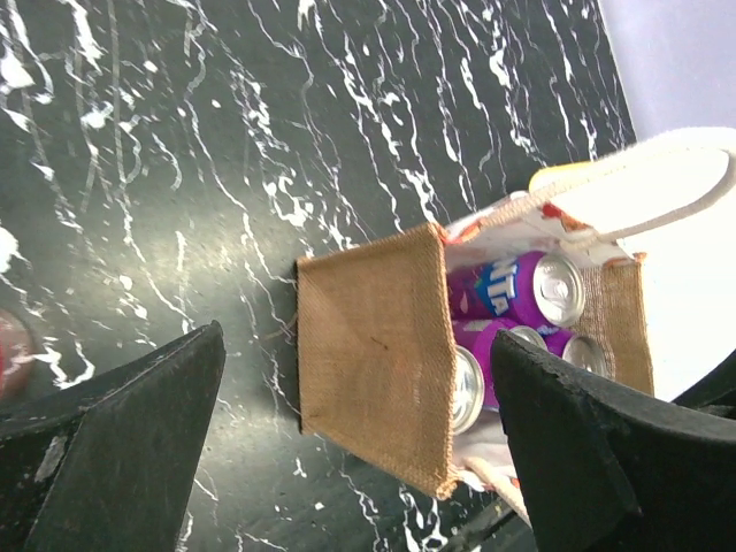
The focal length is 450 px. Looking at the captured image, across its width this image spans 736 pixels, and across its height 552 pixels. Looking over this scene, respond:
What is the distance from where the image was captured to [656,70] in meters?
0.62

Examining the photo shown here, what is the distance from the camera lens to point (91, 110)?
0.29 metres

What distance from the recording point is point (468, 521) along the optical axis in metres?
0.41

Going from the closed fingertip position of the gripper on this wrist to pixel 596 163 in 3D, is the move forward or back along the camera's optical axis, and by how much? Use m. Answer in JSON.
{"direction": "forward", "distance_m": 0.057}

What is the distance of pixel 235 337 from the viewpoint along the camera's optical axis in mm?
326

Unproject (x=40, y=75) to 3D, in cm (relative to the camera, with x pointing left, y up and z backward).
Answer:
(20.1, 12.9, -28.1)

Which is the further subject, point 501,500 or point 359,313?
point 501,500

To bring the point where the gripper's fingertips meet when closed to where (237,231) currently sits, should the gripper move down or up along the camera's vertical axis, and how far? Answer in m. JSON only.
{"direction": "up", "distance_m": 0.054}

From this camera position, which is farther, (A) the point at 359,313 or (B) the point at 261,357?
(B) the point at 261,357

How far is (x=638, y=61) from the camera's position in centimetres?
63.6

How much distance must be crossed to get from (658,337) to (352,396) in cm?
34.4

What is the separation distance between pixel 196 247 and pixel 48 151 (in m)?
0.11

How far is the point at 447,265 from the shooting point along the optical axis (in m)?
0.40

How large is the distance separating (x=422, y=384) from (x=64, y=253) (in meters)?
0.23

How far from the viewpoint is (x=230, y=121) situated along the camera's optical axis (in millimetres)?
339

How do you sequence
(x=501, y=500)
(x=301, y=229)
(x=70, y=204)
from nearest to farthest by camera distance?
(x=70, y=204) < (x=301, y=229) < (x=501, y=500)

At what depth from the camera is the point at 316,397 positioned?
325mm

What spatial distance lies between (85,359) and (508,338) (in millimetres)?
262

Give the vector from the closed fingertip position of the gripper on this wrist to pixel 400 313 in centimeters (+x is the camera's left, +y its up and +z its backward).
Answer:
(-2.5, 0.0, -10.6)

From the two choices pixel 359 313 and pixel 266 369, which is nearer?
pixel 359 313

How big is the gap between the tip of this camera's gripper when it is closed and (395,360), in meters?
0.12

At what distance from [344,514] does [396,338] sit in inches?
7.14

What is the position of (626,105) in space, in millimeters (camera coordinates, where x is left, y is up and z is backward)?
(-366, 239, -613)

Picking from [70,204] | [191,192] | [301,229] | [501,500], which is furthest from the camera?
[501,500]

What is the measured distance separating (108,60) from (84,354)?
0.644ft

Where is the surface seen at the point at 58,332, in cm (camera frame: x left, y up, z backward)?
(18.4, -3.3, -27.3)

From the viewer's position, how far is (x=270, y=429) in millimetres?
332
